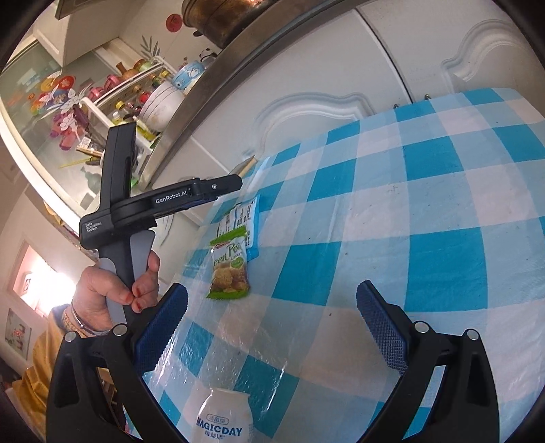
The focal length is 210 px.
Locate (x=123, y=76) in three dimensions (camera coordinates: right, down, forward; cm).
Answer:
(-57.5, -57.0, 48.6)

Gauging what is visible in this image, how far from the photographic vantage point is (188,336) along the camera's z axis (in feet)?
0.724

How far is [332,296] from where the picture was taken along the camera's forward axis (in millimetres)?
141

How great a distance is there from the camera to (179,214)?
85.5 centimetres

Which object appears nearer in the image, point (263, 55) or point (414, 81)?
point (414, 81)

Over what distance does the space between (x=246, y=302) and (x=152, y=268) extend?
99mm

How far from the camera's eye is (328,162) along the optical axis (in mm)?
252

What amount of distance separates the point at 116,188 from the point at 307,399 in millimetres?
219

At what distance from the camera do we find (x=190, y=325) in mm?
232

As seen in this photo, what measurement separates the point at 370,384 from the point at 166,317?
0.114 m

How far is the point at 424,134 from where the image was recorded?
0.540 ft

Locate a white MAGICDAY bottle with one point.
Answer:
(225, 419)

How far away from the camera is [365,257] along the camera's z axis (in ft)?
0.468

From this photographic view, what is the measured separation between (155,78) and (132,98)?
0.123 metres

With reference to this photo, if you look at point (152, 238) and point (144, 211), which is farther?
point (152, 238)

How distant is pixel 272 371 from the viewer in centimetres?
12.9

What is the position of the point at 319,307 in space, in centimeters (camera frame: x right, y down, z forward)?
(3.3, 5.9, 14.2)

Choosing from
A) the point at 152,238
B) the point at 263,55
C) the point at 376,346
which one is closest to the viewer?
the point at 376,346
